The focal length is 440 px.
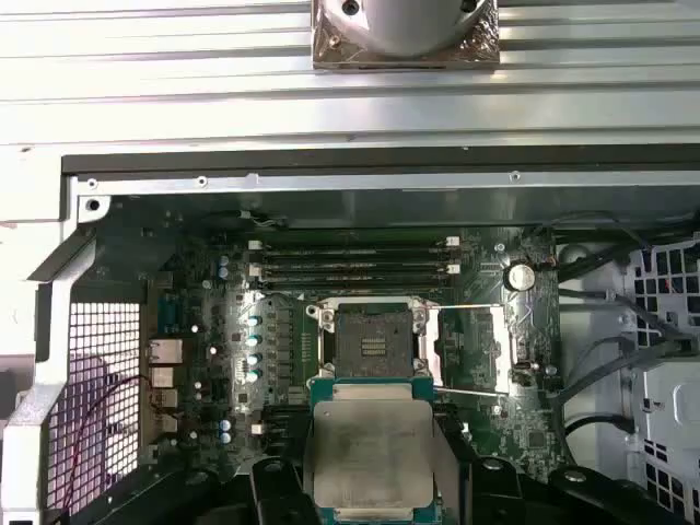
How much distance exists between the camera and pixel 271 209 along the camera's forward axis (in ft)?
0.976

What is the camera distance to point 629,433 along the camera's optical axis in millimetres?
333

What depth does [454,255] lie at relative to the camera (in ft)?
1.067

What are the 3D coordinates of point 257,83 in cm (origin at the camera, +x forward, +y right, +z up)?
(37.4, -7.8, 15.9)

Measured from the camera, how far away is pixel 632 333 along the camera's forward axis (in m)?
0.338

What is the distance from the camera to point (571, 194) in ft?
0.716

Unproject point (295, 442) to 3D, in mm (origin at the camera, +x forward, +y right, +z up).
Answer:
(131, -16, -53)

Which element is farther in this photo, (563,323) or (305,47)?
(305,47)

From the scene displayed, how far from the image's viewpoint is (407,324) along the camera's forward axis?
1.080 feet

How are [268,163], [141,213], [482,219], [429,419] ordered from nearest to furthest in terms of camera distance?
1. [429,419]
2. [268,163]
3. [141,213]
4. [482,219]

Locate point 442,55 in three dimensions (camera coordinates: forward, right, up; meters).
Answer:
(0.361, 0.080, 0.178)

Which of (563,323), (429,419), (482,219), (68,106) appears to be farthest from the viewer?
(68,106)

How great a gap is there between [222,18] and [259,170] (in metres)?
0.265

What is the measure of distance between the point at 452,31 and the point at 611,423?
332 millimetres

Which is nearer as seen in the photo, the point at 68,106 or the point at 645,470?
the point at 645,470

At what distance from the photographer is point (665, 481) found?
1.006 ft

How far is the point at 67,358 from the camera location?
0.670 feet

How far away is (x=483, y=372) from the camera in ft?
1.079

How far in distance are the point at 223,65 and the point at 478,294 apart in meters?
0.290

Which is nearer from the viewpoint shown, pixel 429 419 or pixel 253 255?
pixel 429 419

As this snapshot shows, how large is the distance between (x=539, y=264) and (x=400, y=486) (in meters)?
0.236

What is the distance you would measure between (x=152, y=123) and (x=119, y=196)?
0.201m

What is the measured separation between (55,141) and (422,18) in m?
0.318
